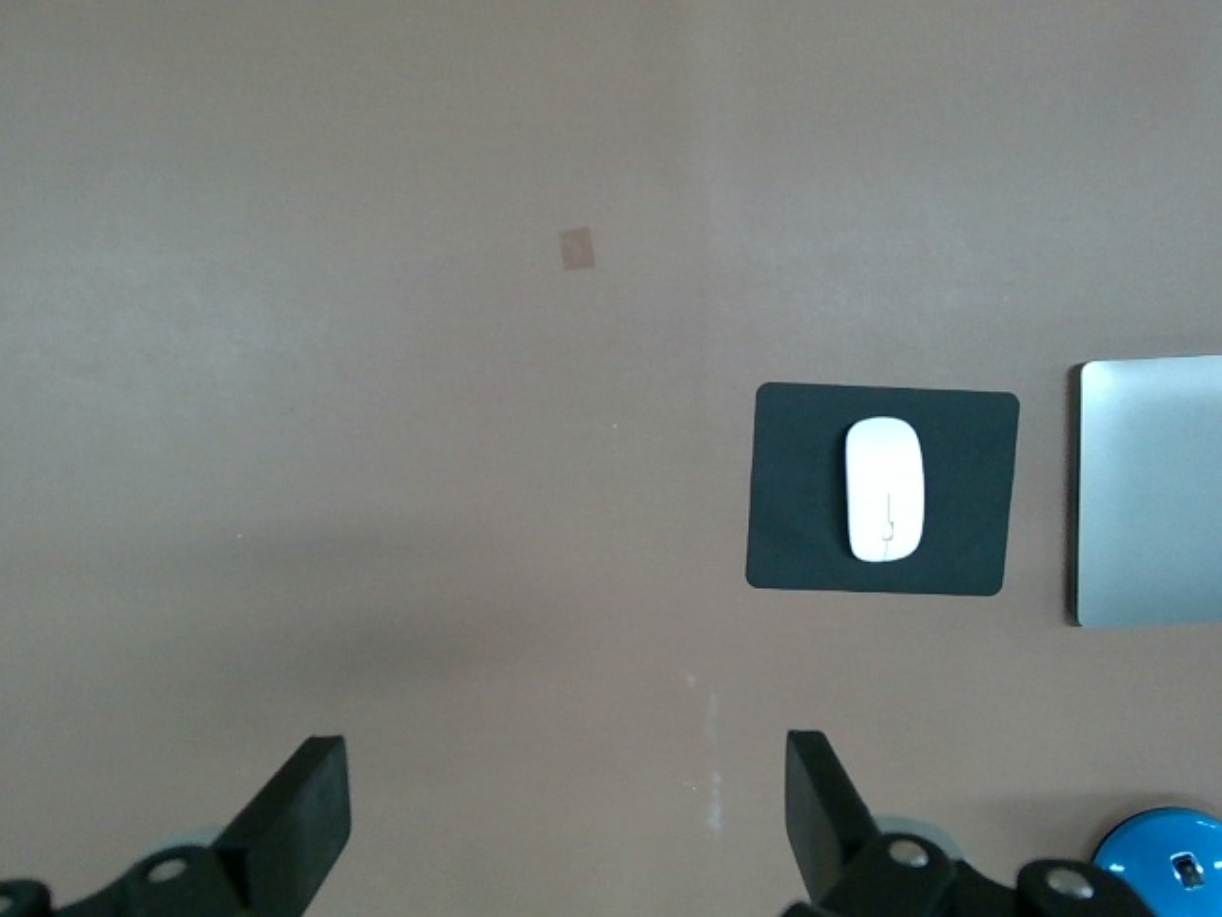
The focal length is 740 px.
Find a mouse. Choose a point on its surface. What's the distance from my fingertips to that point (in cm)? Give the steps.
Where the fingertips would meet: at (570, 746), depth ~ 16.4 cm
Mouse: at (884, 467), depth ~ 56.2 cm
Ahead = object depth - fingertip depth = 56.2 - 16.4 = 39.8 cm
Right of the fingertips ~ 21.4 cm
Down from the fingertips ~ -6.2 cm
Straight-line distance = sqrt(ahead**2 + right**2 + down**2) = sqrt(39.8**2 + 21.4**2 + (-6.2)**2) = 45.6 cm
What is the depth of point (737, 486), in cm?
57.9
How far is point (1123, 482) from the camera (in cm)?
57.7
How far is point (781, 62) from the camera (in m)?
0.546
